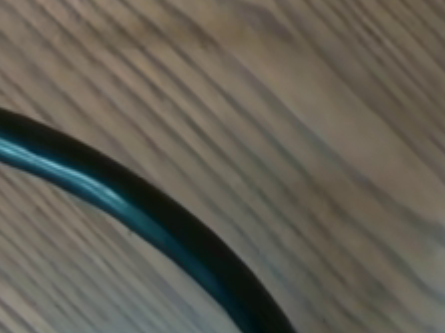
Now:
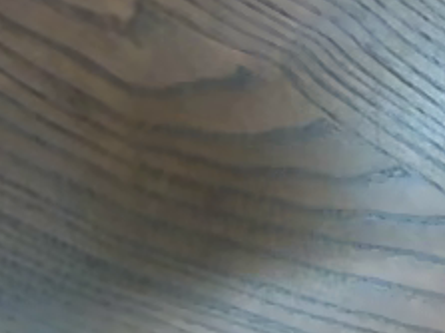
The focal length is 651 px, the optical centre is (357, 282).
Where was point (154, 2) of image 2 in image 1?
out of view
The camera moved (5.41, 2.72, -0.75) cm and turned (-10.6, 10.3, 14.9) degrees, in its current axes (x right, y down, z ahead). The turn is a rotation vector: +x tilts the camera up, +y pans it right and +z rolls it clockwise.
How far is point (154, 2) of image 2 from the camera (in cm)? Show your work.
Same point in image 1: out of view, so can't triangulate
Depth ≈ 19.7 cm
